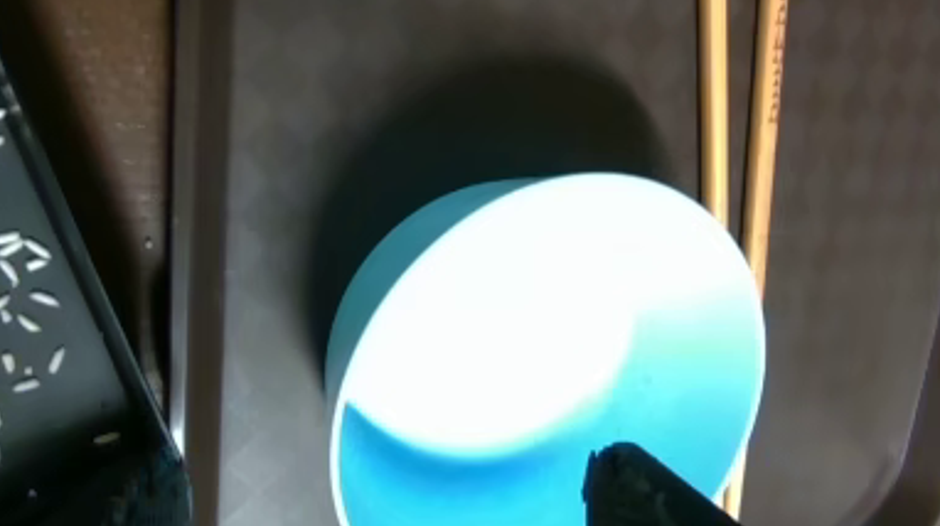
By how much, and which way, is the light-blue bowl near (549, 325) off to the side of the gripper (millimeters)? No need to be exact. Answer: 50 mm to the right, roughly.
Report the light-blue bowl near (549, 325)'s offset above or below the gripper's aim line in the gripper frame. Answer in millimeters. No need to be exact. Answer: You'd move 66 mm down.
